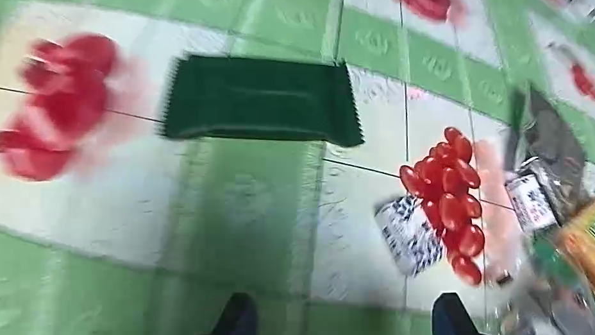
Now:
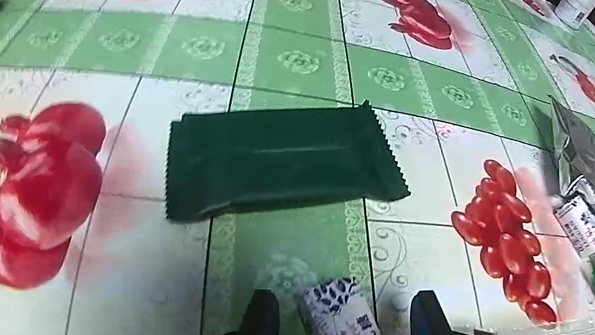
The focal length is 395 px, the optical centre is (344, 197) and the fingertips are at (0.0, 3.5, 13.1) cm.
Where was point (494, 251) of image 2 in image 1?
[433, 205]
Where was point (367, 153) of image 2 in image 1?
[334, 104]
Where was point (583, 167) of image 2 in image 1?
[543, 150]
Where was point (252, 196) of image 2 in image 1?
[228, 126]
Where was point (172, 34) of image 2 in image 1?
out of view
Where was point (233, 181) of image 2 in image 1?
[216, 112]
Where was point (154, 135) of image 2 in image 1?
[158, 68]
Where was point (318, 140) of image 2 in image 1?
[294, 88]
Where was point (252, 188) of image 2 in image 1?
[229, 120]
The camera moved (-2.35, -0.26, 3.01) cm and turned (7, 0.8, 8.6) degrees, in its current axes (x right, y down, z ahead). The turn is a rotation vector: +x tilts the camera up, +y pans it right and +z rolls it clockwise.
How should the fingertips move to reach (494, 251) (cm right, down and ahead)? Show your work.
In image 1: (433, 205)
Lens distortion: too large to triangulate
Depth ≈ 17.6 cm
Right of the camera ≈ 7.0 cm
Down from the camera ≈ 2.5 cm
From the fingertips = (right, down, depth) - fingertips = (7.0, 2.5, 17.6) - (0.0, 3.5, 13.1) = (7.0, -1.0, 4.5) cm
Would closing now pinch that exact spot? no
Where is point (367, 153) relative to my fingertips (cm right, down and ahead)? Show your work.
In image 1: (334, 104)
Lens distortion: small
Without the rotation = (334, 104) rotated by (-7, -0.8, -8.6) degrees = (319, 156)
Disparity in x = 319 - 367 = -48 px
Pixels from centre = 319 - 344 = -25 px
Depth = (focal length * move right - pixels from centre * move ahead) / disparity = (395 * (-2.35) - (-25) * 3.01) / (-48) = (-928.25 - (-75.25)) / (-48) = -853 / (-48) = 17.8 cm
Right of the camera = (x - centre x) * depth / focal length = (367 - 344) * 17.8 / 395 = 1.0 cm
Down from the camera = (y - centre y) * depth / focal length = (153 - 197) * 17.8 / 395 = -2.0 cm
From the fingertips = (right, down, depth) - fingertips = (1.0, -2.0, 17.8) - (0.0, 3.5, 13.1) = (1.0, -5.5, 4.7) cm
Would closing now pinch that exact spot? no
